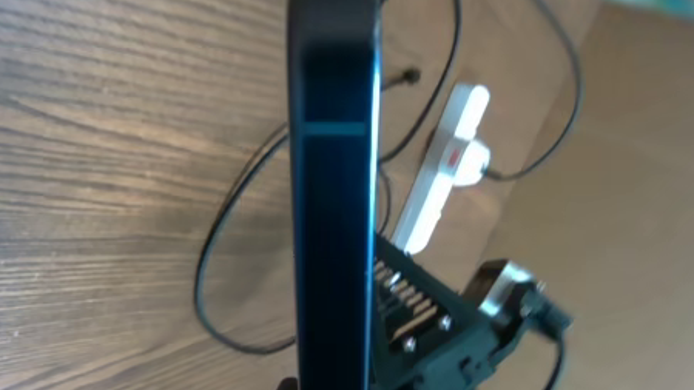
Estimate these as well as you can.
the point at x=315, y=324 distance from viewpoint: 61mm.
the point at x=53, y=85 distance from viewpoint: 241mm.
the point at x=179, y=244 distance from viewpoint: 345mm.
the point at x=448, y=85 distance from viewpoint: 558mm.
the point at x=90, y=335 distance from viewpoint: 315mm.
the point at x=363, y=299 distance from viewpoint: 60mm.
